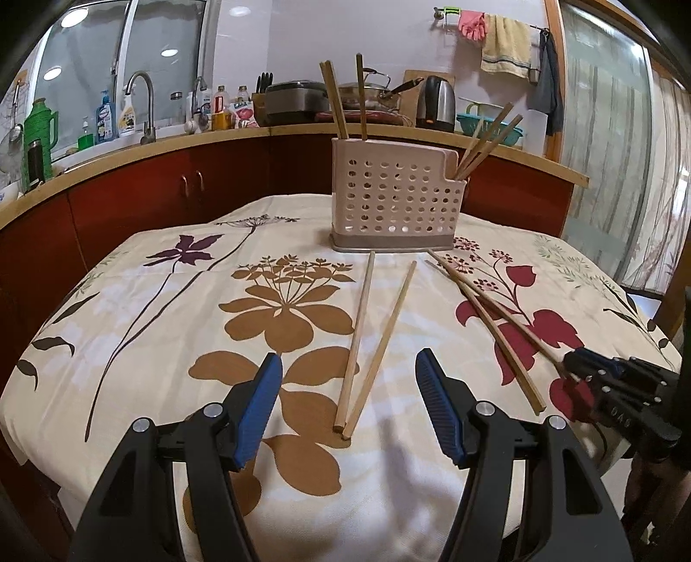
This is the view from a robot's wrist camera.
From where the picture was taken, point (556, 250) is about 43.2 centimetres away.
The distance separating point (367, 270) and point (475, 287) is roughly 13.0 centimetres.
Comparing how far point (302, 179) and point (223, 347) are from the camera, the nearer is point (223, 347).
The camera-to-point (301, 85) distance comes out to 87.6 centimetres.
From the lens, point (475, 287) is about 28.6 centimetres away.
